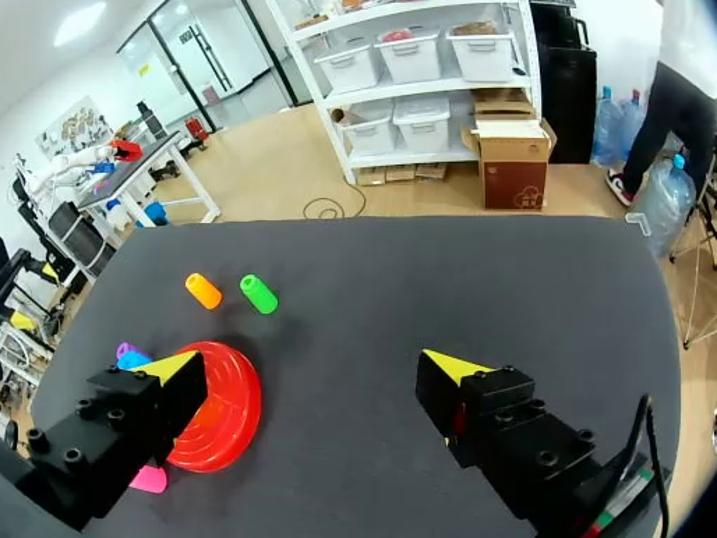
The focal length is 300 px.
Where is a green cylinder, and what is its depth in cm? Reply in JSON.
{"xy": [251, 286], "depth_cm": 35.8}
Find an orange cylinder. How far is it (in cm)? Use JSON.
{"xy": [200, 286], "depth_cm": 40.6}
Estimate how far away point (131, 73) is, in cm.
376.6
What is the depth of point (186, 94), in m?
4.137
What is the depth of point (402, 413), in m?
0.239
